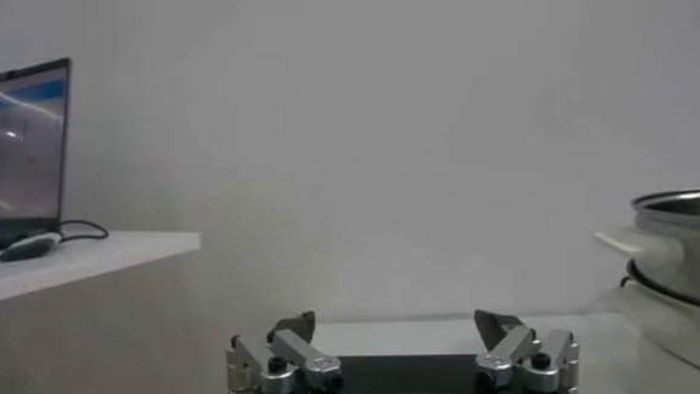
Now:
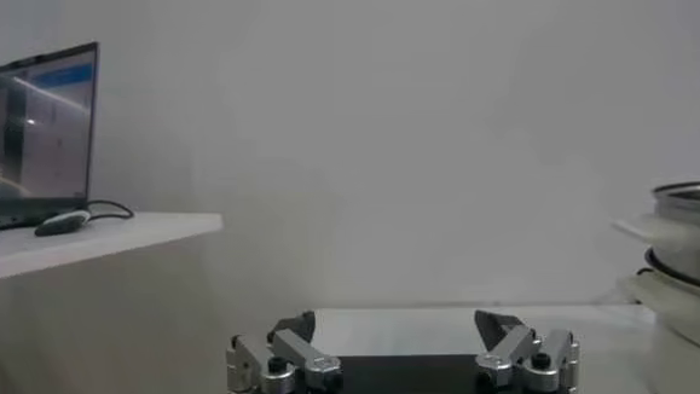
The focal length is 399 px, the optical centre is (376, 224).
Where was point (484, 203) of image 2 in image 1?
[468, 215]
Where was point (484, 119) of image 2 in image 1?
[466, 131]
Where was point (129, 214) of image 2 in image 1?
[104, 234]
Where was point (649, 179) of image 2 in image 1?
[629, 189]
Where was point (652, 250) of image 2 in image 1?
[633, 262]
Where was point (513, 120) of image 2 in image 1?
[494, 132]
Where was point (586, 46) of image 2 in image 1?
[564, 59]
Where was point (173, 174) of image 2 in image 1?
[152, 191]
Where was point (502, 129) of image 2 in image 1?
[484, 142]
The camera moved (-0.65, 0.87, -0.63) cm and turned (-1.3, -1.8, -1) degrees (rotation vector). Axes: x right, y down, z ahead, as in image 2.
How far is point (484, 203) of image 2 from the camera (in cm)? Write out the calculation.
Match in image 1: (468, 215)
Lens distortion: small
With the camera's turn undone = (468, 215) rotated by (1.3, 1.8, 1) degrees = (482, 208)
Parallax in y = 208 - 203 = 5 px, too small to triangulate
Estimated depth ≈ 68.9 cm
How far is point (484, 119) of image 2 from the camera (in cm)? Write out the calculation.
Match in image 1: (466, 131)
Lens distortion: small
With the camera's turn undone = (466, 131) rotated by (1.3, 1.8, 1) degrees = (482, 122)
Parallax in y = 122 - 119 = 3 px, too small to triangulate
Estimated depth ≈ 66.7 cm
